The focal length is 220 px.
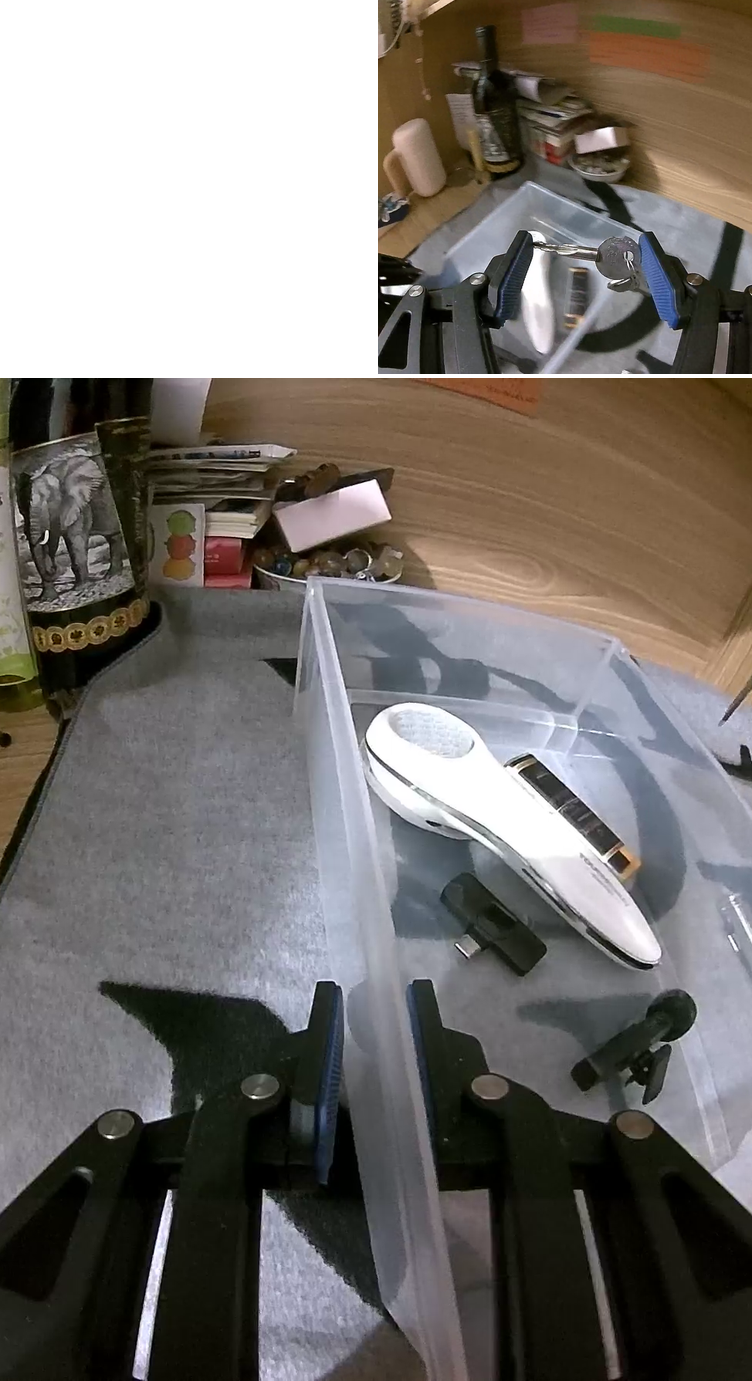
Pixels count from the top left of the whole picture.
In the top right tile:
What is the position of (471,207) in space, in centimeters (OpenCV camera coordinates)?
(-16.8, 3.7, 36.5)

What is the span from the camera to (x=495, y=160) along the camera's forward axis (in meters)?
0.358

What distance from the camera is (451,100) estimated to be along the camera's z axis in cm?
40.3

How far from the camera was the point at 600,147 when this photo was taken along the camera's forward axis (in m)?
0.357

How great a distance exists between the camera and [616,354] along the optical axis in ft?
0.600

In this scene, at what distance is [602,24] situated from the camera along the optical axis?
299mm

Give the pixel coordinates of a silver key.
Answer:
[590, 252]

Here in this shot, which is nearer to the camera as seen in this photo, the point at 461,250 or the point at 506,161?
the point at 461,250

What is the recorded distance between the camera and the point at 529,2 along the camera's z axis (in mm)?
337

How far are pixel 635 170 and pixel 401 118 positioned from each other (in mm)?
489

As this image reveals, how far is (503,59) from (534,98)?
253 millimetres

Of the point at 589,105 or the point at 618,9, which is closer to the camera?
the point at 618,9

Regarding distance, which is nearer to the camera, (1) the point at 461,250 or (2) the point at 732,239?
(1) the point at 461,250

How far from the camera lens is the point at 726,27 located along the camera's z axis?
0.181 meters

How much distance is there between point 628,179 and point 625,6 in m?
0.331

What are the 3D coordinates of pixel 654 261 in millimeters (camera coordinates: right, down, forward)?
(39, 33, 88)

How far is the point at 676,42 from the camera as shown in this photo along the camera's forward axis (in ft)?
0.806

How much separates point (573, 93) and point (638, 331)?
41.9 centimetres
